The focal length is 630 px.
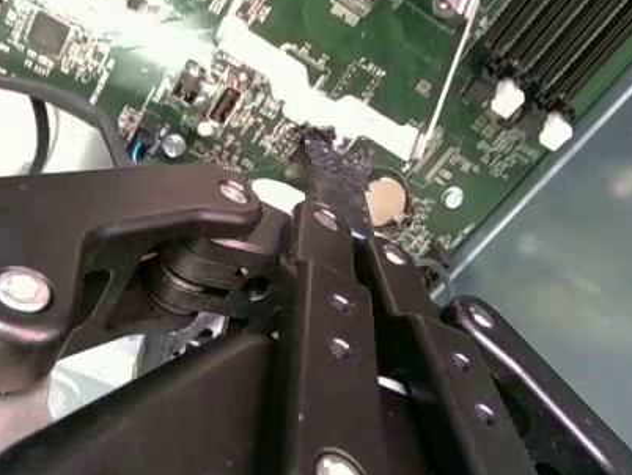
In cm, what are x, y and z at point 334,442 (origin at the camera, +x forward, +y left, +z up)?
(6.7, -0.2, -2.2)

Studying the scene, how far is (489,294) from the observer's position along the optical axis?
218mm

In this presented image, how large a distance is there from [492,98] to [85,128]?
14.1 cm

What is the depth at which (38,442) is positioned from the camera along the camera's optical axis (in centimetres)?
5.7

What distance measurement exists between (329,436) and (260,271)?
0.050m

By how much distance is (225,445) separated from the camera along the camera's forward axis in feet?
0.223

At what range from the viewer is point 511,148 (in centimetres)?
22.0

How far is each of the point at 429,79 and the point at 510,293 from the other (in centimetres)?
7.4

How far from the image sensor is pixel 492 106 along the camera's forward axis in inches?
7.61

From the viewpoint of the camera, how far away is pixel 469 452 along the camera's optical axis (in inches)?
3.08

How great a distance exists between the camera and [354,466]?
66 millimetres

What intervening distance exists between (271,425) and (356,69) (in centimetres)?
15.2

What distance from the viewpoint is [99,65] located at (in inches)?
7.70

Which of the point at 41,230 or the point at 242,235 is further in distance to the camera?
the point at 242,235

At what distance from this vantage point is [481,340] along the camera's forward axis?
0.380ft

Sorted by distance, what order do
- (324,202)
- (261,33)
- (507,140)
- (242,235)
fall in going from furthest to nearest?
(507,140)
(261,33)
(324,202)
(242,235)

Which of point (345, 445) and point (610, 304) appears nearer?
point (345, 445)

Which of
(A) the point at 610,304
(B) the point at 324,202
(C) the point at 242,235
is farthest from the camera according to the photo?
(A) the point at 610,304

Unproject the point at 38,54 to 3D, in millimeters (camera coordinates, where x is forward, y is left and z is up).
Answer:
(192, 89, 59)

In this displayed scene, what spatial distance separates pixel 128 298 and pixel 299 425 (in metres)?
0.050

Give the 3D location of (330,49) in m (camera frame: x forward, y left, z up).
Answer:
(0.198, -0.005, 0.060)

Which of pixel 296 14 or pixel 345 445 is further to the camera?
pixel 296 14

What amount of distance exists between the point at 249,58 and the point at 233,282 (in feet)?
0.213
